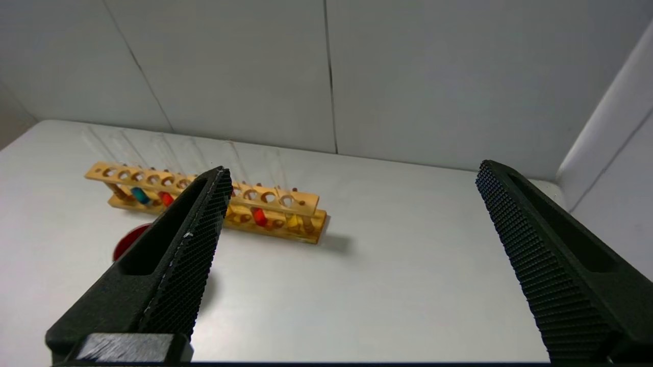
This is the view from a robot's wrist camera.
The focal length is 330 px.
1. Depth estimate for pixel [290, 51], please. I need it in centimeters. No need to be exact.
54 cm
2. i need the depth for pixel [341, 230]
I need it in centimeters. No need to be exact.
56 cm
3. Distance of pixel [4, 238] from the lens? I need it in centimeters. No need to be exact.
59 cm
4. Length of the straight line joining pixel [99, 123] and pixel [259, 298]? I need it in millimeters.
654 mm
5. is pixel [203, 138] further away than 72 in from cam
nope
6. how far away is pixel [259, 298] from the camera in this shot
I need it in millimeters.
486 mm
